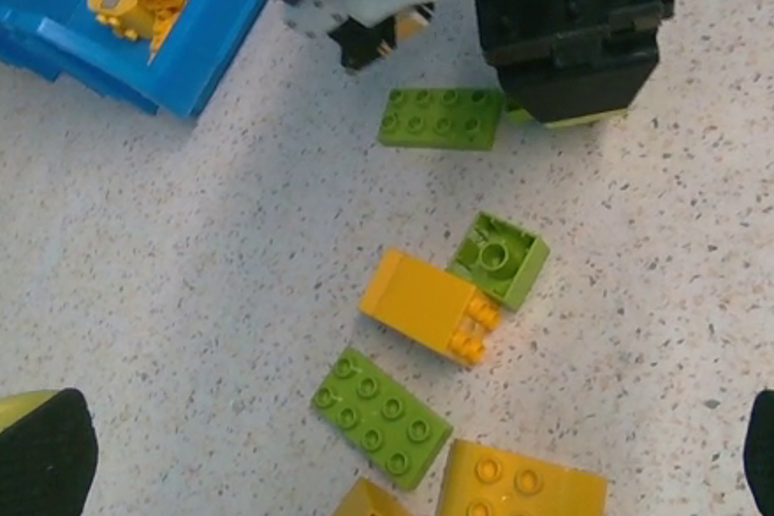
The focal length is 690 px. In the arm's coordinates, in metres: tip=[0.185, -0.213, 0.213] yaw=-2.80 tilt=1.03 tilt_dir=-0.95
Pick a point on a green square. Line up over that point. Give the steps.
Green square: pixel (500, 259)
Spot straight below the gripper: (645, 505)
Error right in the picture ≈ -0.047 m
Error up in the picture ≈ 0.100 m
Picture right, in the arm's axes = (cos(yaw), sin(yaw)) = (cos(-2.80), sin(-2.80)) = (-0.942, -0.335)
Picture up, in the arm's axes = (-sin(yaw), cos(yaw)) = (0.335, -0.942)
Move = error right × picture right + error up × picture up = -0.047 × (-0.942, -0.335) + 0.100 × (0.335, -0.942) = (0.078, -0.078) m
New position = tip + move = (0.185, -0.213) + (0.078, -0.078) = (0.263, -0.291) m
Length of the move = √(0.078² + (-0.078)²) = 0.110 m
Lined up before moving (within 0.02 m)? 0.110 ≥ 0.02, so no
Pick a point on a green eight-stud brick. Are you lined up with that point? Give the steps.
Green eight-stud brick: pixel (380, 416)
Spot straight below the gripper: (645, 505)
Error right in the picture ≈ -0.107 m
Error up in the picture ≈ 0.036 m
Picture right, in the arm's axes = (cos(yaw), sin(yaw)) = (cos(-2.80), sin(-2.80)) = (-0.942, -0.335)
Picture up, in the arm's axes = (-sin(yaw), cos(yaw)) = (0.335, -0.942)
Move = error right × picture right + error up × picture up = -0.107 × (-0.942, -0.335) + 0.036 × (0.335, -0.942) = (0.113, 0.002) m
New position = tip + move = (0.185, -0.213) + (0.113, 0.002) = (0.298, -0.211) m
Length of the move = √(0.113² + 0.002²) = 0.113 m
Lined up (within 0.02 m)? 0.113 ≥ 0.02, so no
